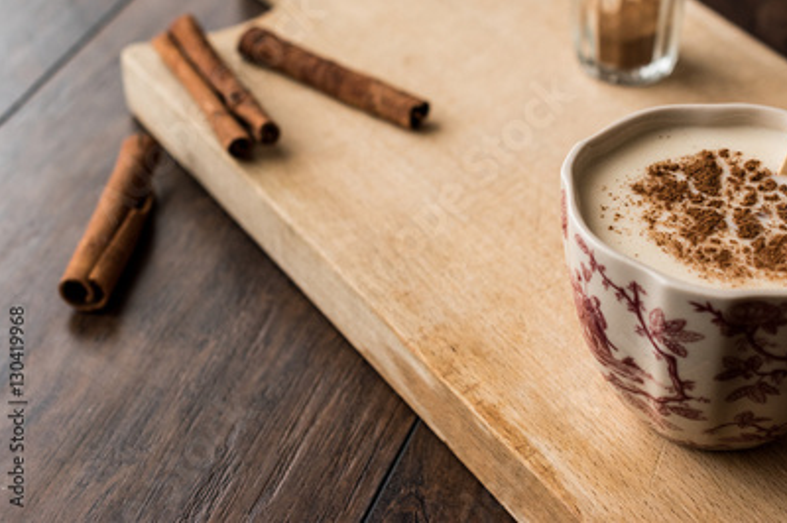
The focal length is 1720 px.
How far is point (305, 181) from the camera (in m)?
0.56
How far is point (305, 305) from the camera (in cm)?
54.6
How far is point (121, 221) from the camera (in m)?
0.57
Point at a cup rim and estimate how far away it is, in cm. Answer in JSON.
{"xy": [750, 291], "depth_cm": 41.2}
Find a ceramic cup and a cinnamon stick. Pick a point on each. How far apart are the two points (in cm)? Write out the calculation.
Ceramic cup: pixel (726, 329), depth ≈ 41.9 cm
Cinnamon stick: pixel (333, 79), depth ≈ 60.2 cm
Offset in the image plane ≈ 13.4 cm
Depth offset = 60.2 − 41.9 = 18.3 cm
Distance = √(offset in the image plane² + depth offset²) = √(13.4² + 18.3²) = 22.7 cm
